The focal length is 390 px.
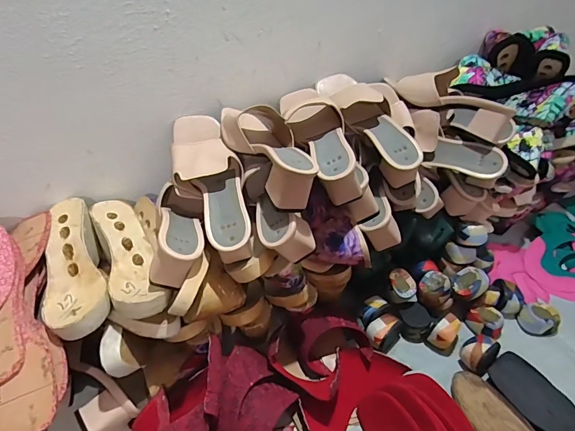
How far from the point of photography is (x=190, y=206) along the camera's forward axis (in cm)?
60.5

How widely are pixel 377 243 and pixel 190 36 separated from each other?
41.5cm

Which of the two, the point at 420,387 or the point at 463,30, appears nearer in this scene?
the point at 420,387

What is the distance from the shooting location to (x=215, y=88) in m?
0.62

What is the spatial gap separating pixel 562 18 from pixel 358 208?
1232 mm

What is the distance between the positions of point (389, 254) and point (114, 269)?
448mm

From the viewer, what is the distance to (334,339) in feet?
2.14

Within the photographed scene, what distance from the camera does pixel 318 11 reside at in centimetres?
62.9

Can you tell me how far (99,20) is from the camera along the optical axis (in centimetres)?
49.3

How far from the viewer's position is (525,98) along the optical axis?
79.3 centimetres

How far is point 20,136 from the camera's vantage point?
534 millimetres

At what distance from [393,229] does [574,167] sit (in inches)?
22.17

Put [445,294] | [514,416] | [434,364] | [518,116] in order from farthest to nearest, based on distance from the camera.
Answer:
[518,116]
[445,294]
[434,364]
[514,416]

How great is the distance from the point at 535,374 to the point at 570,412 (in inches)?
2.52

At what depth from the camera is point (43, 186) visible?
0.58 meters

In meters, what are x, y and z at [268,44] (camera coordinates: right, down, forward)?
(-0.031, -0.269, 0.613)

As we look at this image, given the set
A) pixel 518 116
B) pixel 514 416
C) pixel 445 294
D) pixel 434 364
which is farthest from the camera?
pixel 518 116

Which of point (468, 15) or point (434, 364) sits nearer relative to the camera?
point (434, 364)

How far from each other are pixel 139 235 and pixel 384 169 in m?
0.40

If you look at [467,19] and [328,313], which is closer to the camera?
[328,313]

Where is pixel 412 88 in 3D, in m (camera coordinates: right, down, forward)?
(0.222, -0.226, 0.692)

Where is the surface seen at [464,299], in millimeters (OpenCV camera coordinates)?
(317, 151, 698)

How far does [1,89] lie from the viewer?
49.1cm
